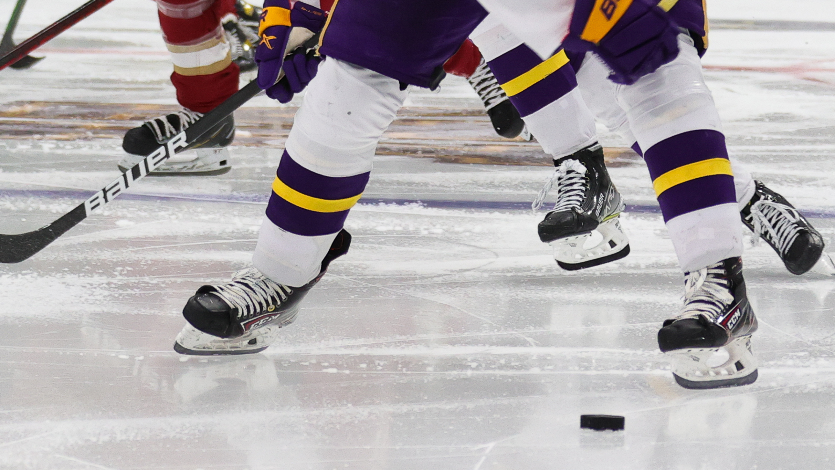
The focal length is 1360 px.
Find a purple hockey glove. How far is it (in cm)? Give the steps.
Pixel: (295, 74)
Opposite edges: (275, 98), (315, 51)
Size in pixels = sqrt((315 - 275)**2 + (98 - 51)**2) = 62 px
Actual size ~ 12.2 cm
Depth = focal length * actual size / size in pixels = 1360 * 12.2 / 62 = 267.6 cm
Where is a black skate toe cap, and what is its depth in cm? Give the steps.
Pixel: (690, 335)
Opposite edges: (658, 335), (726, 333)
Size in pixels = sqrt((726 - 658)**2 + (335 - 333)**2) = 68 px
Actual size ~ 12.3 cm
Depth = focal length * actual size / size in pixels = 1360 * 12.3 / 68 = 246.0 cm
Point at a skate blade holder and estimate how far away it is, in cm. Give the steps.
Pixel: (232, 345)
Opposite edges: (173, 349), (294, 321)
Size in pixels = sqrt((294 - 173)**2 + (349 - 321)**2) = 124 px
Actual size ~ 24.4 cm
Depth = focal length * actual size / size in pixels = 1360 * 24.4 / 124 = 267.6 cm
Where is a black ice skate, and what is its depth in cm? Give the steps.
Pixel: (245, 311)
Opposite edges: (173, 348), (347, 251)
Size in pixels = sqrt((347 - 173)**2 + (348 - 251)**2) = 199 px
Actual size ~ 38.8 cm
Depth = focal length * actual size / size in pixels = 1360 * 38.8 / 199 = 265.2 cm
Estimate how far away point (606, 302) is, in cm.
298.5
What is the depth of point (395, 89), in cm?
250.9
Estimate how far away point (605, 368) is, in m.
2.636
